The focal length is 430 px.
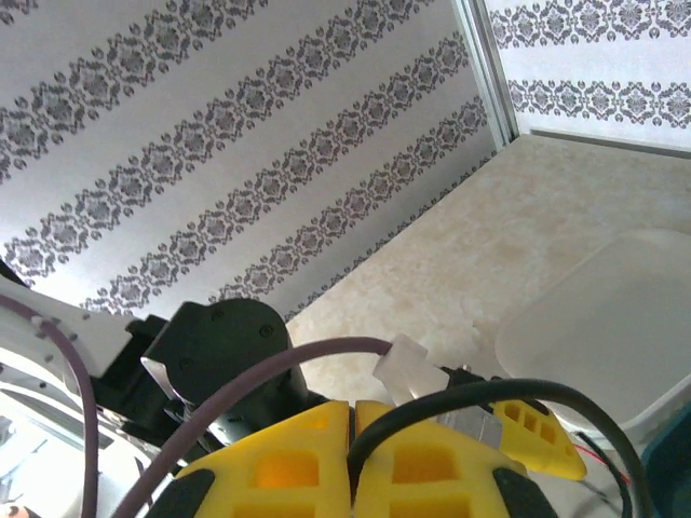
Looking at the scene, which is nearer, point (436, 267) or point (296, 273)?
point (436, 267)

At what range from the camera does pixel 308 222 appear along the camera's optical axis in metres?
0.80

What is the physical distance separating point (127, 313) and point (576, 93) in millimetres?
850

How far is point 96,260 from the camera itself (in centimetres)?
66.5

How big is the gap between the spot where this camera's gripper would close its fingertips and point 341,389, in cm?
53.8

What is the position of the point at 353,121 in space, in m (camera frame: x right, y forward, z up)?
(0.014, 0.766, 0.257)

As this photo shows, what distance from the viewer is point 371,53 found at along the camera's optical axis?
734mm

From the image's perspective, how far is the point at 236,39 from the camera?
2.084 ft

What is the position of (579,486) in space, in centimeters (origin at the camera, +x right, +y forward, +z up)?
(21.8, 39.2, -20.8)

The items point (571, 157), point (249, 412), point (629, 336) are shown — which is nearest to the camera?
point (249, 412)

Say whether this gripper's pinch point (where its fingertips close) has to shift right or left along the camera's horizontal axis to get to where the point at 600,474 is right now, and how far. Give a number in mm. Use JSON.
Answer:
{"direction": "right", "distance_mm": 237}

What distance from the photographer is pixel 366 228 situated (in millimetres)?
862

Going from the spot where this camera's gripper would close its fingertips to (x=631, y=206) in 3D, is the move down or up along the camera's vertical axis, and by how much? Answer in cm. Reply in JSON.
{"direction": "up", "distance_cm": 11.6}

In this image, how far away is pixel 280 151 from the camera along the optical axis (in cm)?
72.9

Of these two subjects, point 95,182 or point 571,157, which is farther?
point 571,157

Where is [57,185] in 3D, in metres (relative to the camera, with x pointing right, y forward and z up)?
(-0.415, 0.605, 0.113)

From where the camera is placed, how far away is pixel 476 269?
2.145 feet

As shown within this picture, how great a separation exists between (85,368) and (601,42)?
2.506 ft

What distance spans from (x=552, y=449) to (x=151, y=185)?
63.8cm

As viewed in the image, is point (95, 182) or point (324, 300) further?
point (324, 300)

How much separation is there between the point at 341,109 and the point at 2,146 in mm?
502

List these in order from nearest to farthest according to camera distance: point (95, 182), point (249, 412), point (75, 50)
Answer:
point (249, 412)
point (75, 50)
point (95, 182)

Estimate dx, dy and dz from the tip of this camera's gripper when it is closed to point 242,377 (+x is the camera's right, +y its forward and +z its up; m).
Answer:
(-0.039, 0.063, -0.007)

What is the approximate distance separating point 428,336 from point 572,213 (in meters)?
0.29

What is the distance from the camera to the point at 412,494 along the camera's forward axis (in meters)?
0.06

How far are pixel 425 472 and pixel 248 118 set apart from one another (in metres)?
0.69

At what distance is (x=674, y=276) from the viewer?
480 mm
